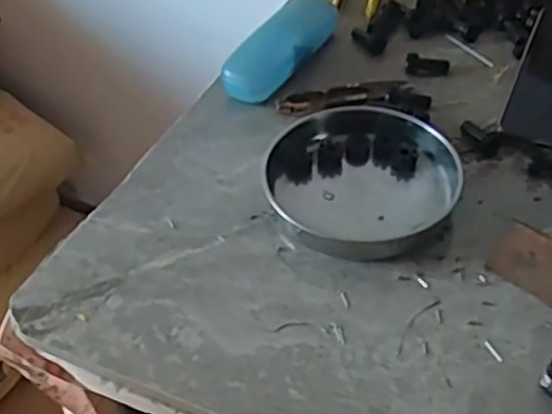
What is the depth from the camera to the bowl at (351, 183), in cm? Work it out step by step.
Edge pixels: (262, 180), (463, 180)
Physical size across the line of sight ≈ 14.7 cm
Apparent size = 463 - 262 = 201 px
Focal length ≈ 710 px
Distance = focal length * physical size / apparent size = 710 * 14.7 / 201 = 51.9 cm
